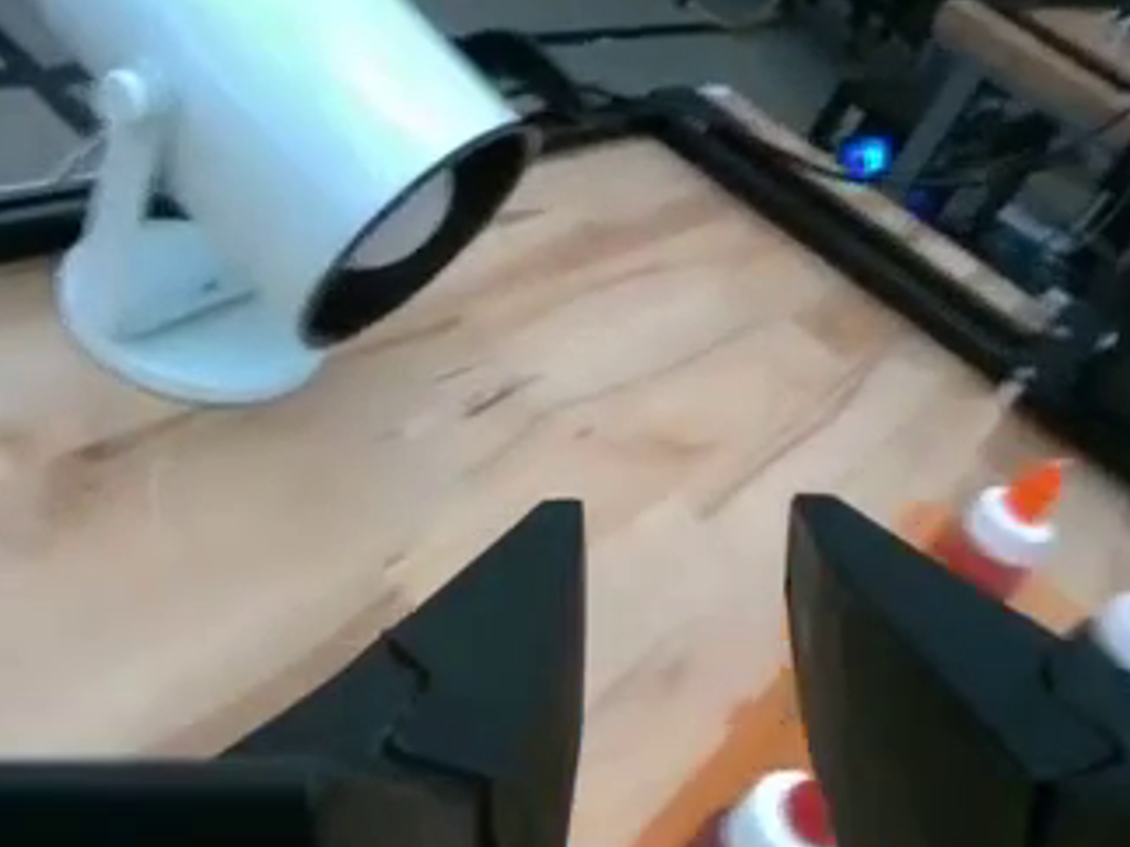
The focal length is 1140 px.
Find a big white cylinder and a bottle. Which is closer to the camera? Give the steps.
Big white cylinder: pixel (341, 120), depth ≈ 34.5 cm
Bottle: pixel (991, 544), depth ≈ 40.3 cm
Compare the depths: 34.5 < 40.3
Closer: big white cylinder
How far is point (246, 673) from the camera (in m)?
0.338
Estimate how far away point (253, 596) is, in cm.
36.0
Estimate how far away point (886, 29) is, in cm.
463.8
